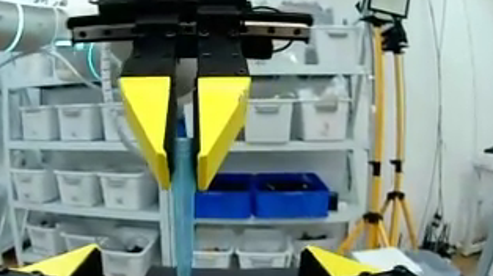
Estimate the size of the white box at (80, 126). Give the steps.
Physical span ≈ 23.8 cm
Edges: (78, 103), (82, 141)
Span in pixels = sqrt((82 - 78)^2 + (141 - 103)^2) = 38 px
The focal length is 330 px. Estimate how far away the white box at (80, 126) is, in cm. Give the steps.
Distance = focal length * physical span / span in pixels = 330 * 23.8 / 38 = 206.7 cm
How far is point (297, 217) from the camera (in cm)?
171.7
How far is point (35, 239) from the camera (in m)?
2.097
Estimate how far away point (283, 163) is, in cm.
232.2
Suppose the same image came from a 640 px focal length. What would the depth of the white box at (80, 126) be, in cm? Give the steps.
Distance = focal length * physical span / span in pixels = 640 * 23.8 / 38 = 400.8 cm
